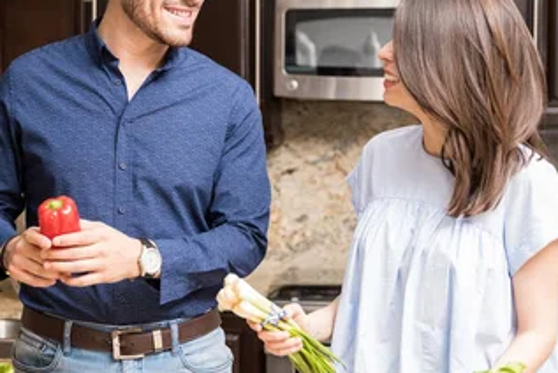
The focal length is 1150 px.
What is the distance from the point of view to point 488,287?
6.03 feet

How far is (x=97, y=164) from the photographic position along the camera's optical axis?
2.24 meters

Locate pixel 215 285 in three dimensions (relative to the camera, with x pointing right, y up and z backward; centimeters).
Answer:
(-12, -19, -225)

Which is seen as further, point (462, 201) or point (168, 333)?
point (168, 333)

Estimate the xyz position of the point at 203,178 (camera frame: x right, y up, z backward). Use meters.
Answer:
(-0.15, 0.02, -2.28)

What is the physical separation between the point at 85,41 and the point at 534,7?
5.98 feet

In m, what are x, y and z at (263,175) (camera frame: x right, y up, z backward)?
(-0.03, 0.02, -2.39)

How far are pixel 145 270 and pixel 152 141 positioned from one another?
32cm

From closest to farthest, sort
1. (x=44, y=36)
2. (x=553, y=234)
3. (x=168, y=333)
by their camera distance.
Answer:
(x=553, y=234)
(x=168, y=333)
(x=44, y=36)

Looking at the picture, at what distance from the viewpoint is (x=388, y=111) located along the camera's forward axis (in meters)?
4.23

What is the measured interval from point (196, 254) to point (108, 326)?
221 mm

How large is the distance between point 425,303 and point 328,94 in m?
1.99

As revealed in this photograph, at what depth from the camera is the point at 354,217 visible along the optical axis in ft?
14.1

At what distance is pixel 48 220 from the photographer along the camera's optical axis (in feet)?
5.82

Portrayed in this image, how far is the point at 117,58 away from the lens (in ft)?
7.66

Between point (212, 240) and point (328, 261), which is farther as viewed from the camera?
point (328, 261)

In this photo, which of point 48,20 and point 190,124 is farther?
point 48,20

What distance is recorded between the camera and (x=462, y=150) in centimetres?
185

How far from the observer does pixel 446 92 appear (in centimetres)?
182

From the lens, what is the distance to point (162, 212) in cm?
225

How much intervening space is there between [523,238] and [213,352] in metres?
0.72

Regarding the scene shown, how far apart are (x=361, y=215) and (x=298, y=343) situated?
336mm

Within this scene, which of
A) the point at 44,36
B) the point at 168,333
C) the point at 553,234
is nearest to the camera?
the point at 553,234
